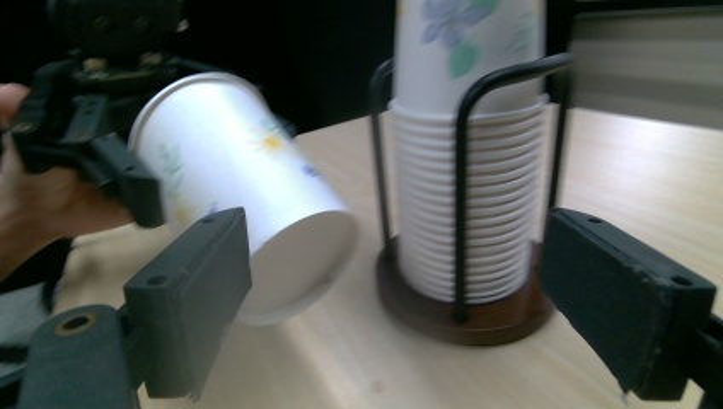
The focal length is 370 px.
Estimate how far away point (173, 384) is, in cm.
6.6
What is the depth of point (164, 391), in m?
0.07
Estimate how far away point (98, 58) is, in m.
0.19
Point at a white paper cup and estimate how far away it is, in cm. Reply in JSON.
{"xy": [212, 142], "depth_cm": 13.0}
